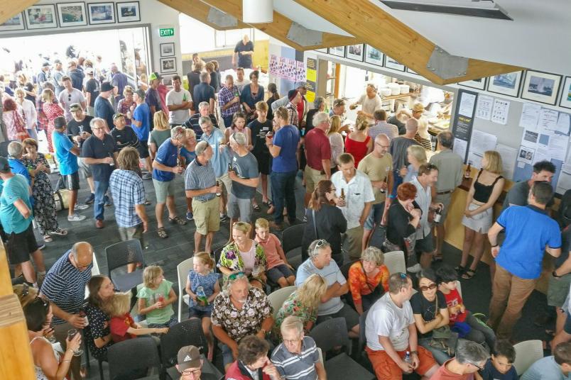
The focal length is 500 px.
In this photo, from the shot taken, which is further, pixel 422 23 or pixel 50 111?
pixel 50 111

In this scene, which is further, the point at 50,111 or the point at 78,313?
the point at 50,111

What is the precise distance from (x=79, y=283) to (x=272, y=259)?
6.22ft

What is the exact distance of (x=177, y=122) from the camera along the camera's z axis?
966 cm

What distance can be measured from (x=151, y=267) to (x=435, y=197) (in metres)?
3.64

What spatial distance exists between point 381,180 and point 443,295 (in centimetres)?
216

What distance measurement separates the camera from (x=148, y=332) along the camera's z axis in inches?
165

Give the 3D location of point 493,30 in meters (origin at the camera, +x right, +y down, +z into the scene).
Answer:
(1.82, -1.40, 4.32)

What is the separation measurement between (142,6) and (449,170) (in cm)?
790

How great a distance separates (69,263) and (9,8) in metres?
2.49

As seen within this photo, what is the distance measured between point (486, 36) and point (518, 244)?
6.53 feet

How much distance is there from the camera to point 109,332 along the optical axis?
4.10m

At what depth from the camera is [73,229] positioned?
23.6ft

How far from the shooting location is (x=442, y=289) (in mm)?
4469

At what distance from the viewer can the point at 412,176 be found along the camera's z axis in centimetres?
597

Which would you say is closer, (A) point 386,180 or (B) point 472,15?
(B) point 472,15

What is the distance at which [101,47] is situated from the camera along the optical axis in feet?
52.7

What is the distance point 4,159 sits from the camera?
5.18m

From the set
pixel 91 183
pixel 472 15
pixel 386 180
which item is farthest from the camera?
pixel 91 183

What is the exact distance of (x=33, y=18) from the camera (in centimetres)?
966

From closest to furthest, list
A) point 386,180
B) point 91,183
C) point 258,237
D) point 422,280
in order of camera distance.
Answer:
1. point 422,280
2. point 258,237
3. point 386,180
4. point 91,183

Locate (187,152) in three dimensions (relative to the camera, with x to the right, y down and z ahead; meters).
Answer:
(-1.37, -0.52, 6.95)

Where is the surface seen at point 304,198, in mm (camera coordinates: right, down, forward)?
(319, 151, 8398)
